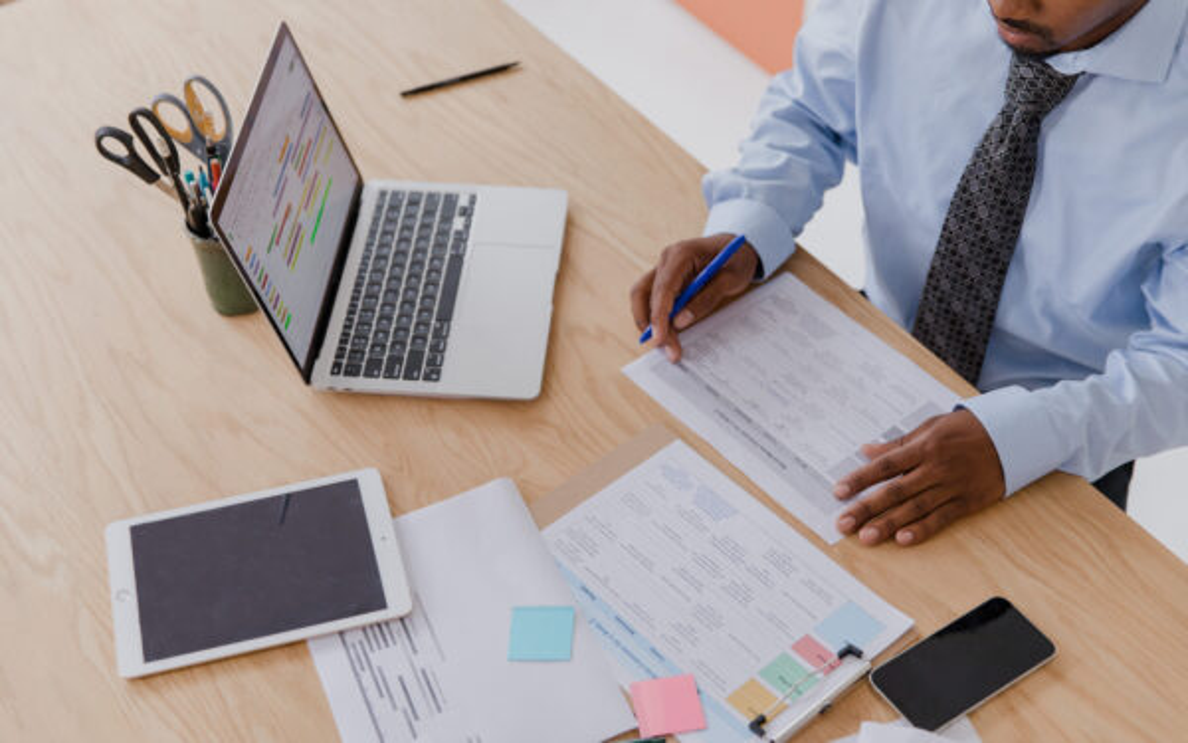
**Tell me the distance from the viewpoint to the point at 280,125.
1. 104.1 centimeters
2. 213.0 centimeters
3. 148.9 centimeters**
3

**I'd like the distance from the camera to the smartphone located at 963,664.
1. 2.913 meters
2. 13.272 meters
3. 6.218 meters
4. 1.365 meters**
4

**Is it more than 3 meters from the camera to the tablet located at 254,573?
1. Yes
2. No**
2

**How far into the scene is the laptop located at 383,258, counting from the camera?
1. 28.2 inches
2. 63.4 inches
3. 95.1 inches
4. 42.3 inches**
2

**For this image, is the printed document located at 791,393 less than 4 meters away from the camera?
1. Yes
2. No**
1

